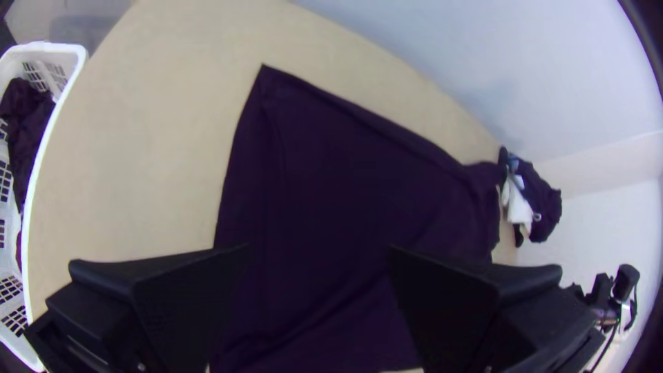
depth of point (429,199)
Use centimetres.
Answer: About 39.0 centimetres.
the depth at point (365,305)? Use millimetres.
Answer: The depth is 309 millimetres.
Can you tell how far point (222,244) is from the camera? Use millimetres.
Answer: I'd say 247 millimetres.
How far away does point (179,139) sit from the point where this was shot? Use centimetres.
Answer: It's 24.1 centimetres away.
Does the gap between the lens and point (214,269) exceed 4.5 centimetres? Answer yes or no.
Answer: Yes
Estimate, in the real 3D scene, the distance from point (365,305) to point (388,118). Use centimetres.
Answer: 30.2 centimetres or so.
